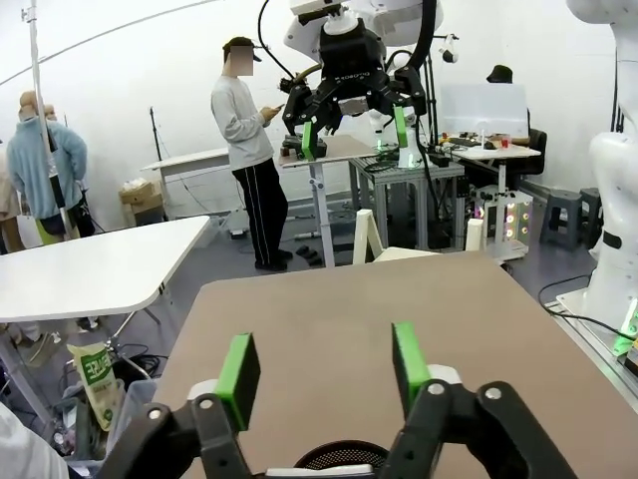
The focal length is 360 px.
The camera is separated from point column 334, row 435 by 1.2 ft.
From the lens, point column 231, row 399 is about 0.4 ft away.
Point column 543, row 373 appears at a camera distance of 1.3 ft.
Straight-line distance, point column 320, row 180 to point column 159, row 36: 8.5 ft.
The range offset of point column 159, row 36 beyond point column 111, row 322 is 2.8 ft.
The camera's distance to point column 320, row 180 comes out to 7.0 ft.
From where the picture was taken, point column 285, row 232 is about 10.9 ft away.
